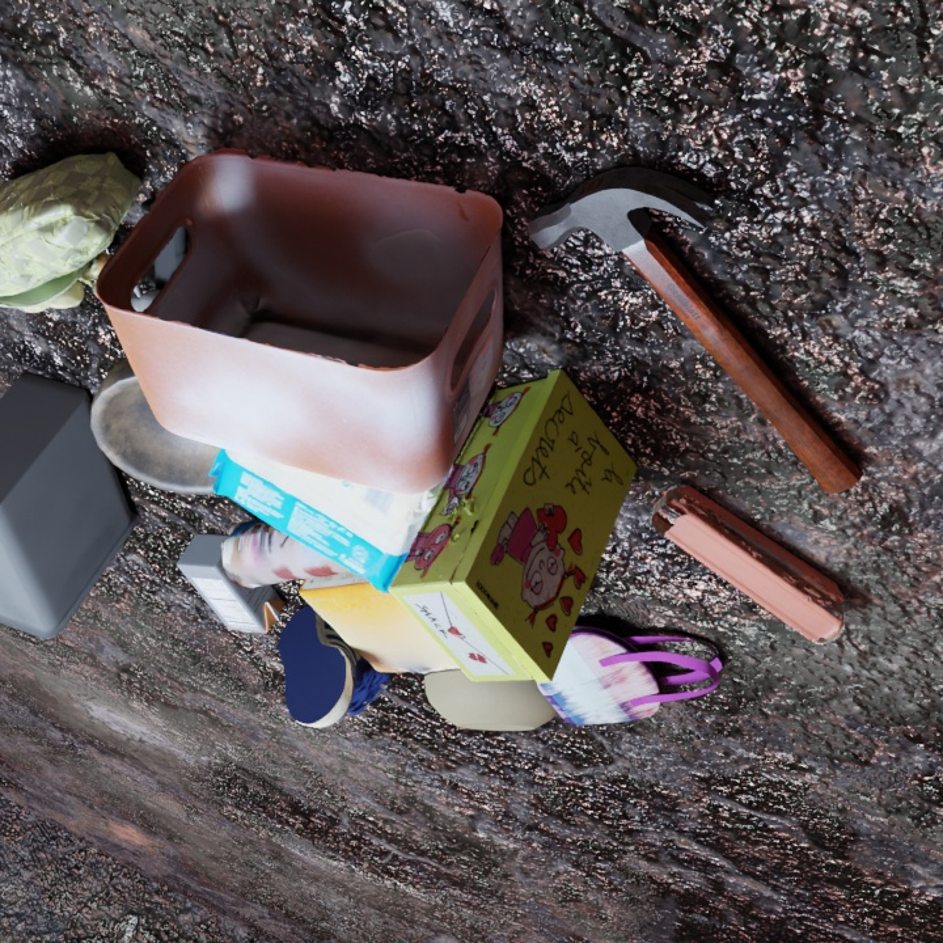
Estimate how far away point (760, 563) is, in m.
0.952
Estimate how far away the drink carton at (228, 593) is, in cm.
140.7
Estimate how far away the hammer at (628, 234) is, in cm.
82.8
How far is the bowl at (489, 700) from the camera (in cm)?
127.1
